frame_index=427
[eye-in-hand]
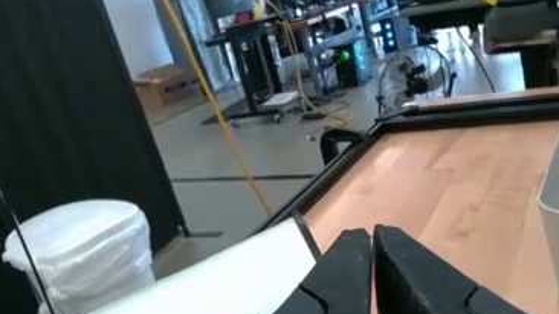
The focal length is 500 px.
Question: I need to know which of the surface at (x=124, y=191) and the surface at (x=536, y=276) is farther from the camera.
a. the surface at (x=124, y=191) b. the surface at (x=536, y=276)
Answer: a

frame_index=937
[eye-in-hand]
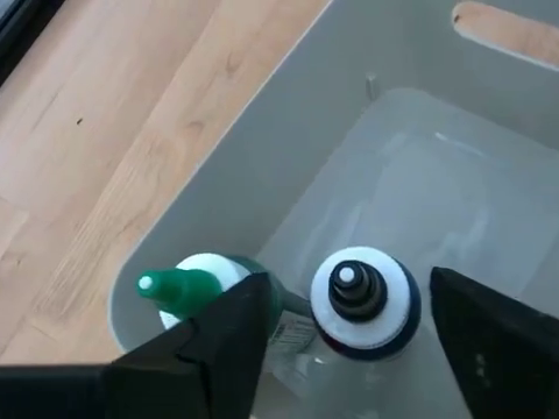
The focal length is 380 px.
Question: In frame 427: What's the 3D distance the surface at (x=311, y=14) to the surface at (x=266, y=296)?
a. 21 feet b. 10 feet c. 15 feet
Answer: c

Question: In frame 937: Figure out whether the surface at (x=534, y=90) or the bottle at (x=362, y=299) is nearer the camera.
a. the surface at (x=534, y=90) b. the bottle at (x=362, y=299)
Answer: b

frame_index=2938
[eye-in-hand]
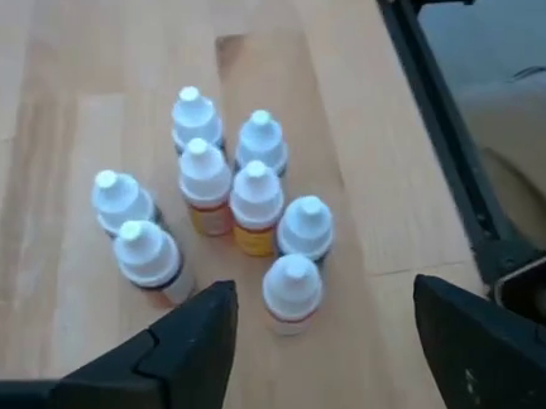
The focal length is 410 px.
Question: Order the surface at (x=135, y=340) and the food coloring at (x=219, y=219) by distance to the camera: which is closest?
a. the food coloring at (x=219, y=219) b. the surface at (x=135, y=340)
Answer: b

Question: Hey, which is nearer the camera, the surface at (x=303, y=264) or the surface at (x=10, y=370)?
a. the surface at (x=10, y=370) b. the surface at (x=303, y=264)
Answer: b

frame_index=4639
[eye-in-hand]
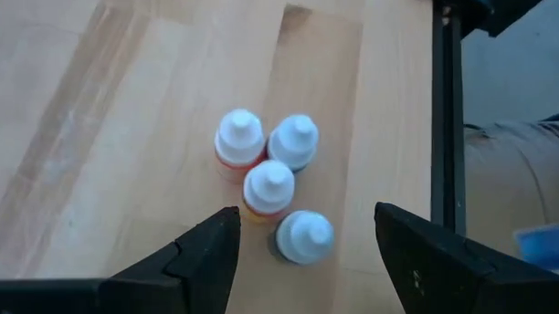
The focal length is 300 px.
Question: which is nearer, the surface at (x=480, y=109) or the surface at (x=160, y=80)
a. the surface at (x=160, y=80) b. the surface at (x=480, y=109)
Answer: a

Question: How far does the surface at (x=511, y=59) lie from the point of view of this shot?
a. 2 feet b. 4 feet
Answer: b

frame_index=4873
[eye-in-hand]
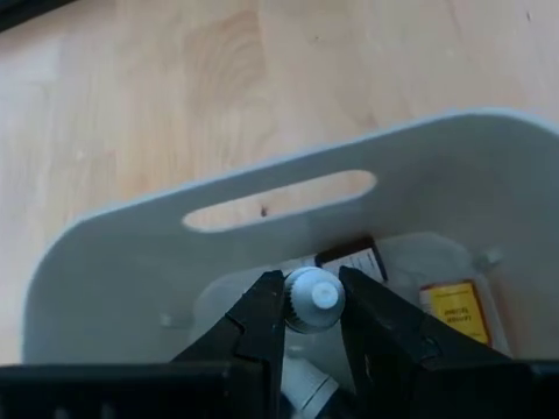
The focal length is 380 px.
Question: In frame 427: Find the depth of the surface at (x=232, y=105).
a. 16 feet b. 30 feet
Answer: a

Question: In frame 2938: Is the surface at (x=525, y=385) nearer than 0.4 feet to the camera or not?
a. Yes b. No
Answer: a

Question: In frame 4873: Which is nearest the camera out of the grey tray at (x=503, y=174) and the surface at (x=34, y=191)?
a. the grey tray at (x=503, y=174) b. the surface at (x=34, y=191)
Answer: a

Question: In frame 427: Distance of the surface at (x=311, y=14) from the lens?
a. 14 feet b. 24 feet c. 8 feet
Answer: a

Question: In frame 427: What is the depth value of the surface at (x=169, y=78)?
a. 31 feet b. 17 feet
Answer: b

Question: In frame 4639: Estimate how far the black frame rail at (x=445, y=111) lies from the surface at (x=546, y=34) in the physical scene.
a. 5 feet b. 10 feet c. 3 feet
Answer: a

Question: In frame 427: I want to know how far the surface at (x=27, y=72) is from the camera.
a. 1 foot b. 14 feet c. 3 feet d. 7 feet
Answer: d

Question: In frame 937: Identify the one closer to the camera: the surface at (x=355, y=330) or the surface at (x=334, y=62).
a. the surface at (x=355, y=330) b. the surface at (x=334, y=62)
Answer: a

